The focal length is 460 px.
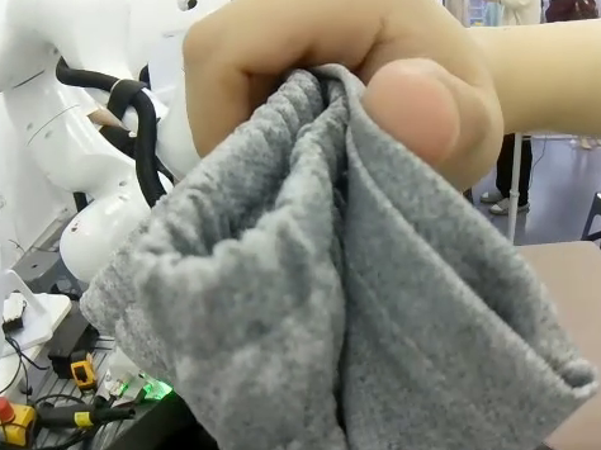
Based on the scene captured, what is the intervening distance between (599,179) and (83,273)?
11.926ft

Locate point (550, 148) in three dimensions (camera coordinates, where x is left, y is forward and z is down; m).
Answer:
(-2.291, 3.738, -0.693)

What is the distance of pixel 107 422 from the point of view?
0.703 meters

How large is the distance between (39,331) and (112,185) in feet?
1.478

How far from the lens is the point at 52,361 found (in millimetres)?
853

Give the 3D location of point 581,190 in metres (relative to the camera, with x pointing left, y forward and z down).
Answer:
(-2.057, 2.927, -0.241)

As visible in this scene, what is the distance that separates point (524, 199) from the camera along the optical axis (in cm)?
279.0

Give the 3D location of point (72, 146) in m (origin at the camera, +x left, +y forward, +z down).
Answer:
(0.373, 0.680, -0.124)

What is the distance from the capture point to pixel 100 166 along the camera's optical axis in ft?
2.288

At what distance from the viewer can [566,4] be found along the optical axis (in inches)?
120.84

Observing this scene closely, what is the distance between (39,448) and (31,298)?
0.379 meters

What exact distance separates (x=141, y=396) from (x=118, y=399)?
0.142ft

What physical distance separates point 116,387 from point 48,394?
7.49 inches

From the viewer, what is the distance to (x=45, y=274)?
1969 mm

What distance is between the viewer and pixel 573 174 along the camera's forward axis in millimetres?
3187

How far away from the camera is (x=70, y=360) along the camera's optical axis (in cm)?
84.6

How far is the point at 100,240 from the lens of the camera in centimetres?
60.9

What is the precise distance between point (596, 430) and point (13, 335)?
110.7cm
